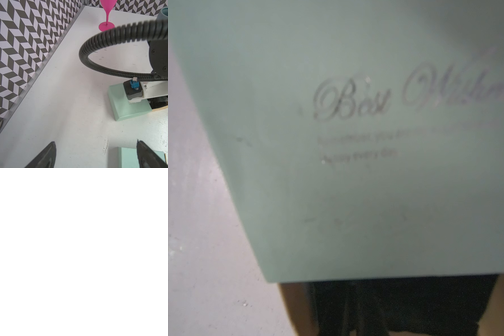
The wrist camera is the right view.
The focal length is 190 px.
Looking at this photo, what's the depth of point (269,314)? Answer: I'd say 0.124 meters.
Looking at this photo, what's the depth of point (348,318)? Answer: I'd say 0.067 meters.
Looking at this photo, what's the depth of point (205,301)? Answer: I'd say 0.120 meters.
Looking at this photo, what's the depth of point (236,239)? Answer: I'd say 0.102 meters.
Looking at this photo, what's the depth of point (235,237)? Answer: I'd say 0.102 meters.
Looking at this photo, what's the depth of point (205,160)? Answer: I'd say 0.086 meters.
